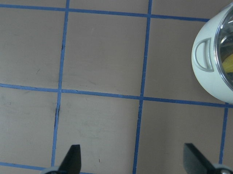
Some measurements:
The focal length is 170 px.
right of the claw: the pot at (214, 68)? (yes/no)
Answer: yes
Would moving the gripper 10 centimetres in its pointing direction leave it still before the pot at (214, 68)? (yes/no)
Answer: yes
